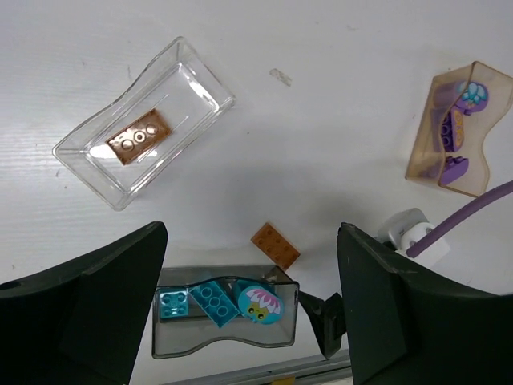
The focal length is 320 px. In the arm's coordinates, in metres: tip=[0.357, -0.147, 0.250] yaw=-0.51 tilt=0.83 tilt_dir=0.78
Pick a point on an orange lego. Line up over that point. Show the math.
Orange lego: at (268, 240)
Going straight down, the gripper lands at: (195, 190)
Error right in the picture ≈ 0.088 m
Error up in the picture ≈ -0.064 m
Picture right, in the arm's axes = (cos(yaw), sin(yaw)) = (cos(-0.51), sin(-0.51)) = (0.873, -0.488)
Picture up, in the arm's axes = (-sin(yaw), cos(yaw)) = (0.488, 0.873)
Move = error right × picture right + error up × picture up = 0.088 × (0.873, -0.488) + (-0.064) × (0.488, 0.873) = (0.046, -0.099) m
Target = tip + move = (0.357, -0.147) + (0.046, -0.099) = (0.403, -0.246) m
Distance to move = √(0.046² + (-0.099)²) = 0.109 m
Lined up before the move (within 0.02 m)? 0.109 ≥ 0.02, so no
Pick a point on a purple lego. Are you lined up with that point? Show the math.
Purple lego: at (474, 98)
Going straight down, the gripper lands at: (195, 190)
Error right in the picture ≈ 0.373 m
Error up in the picture ≈ 0.122 m
Picture right, in the arm's axes = (cos(yaw), sin(yaw)) = (cos(-0.51), sin(-0.51)) = (0.873, -0.488)
Picture up, in the arm's axes = (-sin(yaw), cos(yaw)) = (0.488, 0.873)
Move = error right × picture right + error up × picture up = 0.373 × (0.873, -0.488) + 0.122 × (0.488, 0.873) = (0.385, -0.076) m
Target = tip + move = (0.357, -0.147) + (0.385, -0.076) = (0.742, -0.223) m
Distance to move = √(0.385² + (-0.076)²) = 0.392 m
Lined up (within 0.02 m)? 0.392 ≥ 0.02, so no
